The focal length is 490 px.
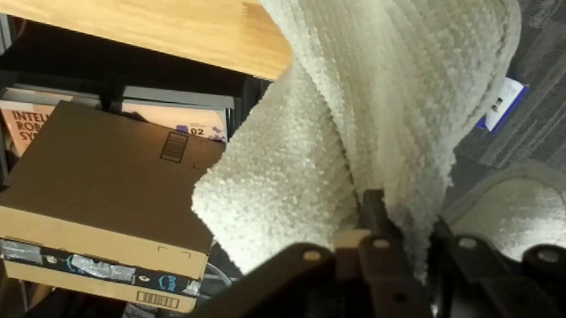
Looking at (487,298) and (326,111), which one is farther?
(326,111)

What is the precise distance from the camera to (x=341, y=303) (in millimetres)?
121

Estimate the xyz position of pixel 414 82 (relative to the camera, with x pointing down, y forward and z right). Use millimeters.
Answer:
(-26, 162, 44)

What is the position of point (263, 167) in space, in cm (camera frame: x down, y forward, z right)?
(0.3, 18.5, -0.7)

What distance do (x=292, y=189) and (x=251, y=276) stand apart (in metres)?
0.07

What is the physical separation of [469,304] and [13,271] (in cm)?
93.6

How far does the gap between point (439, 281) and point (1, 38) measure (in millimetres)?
1537

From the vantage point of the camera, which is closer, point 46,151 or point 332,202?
point 332,202

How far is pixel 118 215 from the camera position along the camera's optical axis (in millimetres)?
808

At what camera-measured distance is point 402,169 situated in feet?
0.50

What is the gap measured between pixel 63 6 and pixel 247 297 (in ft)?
1.38

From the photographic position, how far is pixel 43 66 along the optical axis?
1.00 m

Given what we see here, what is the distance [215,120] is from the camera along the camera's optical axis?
3.119ft

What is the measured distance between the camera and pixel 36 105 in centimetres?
97.3

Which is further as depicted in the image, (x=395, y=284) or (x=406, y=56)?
(x=406, y=56)

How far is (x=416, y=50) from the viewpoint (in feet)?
0.55

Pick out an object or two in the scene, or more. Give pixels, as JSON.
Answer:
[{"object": "white fluffy towel", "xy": [386, 35]}]

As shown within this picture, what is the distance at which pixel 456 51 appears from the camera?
162 millimetres
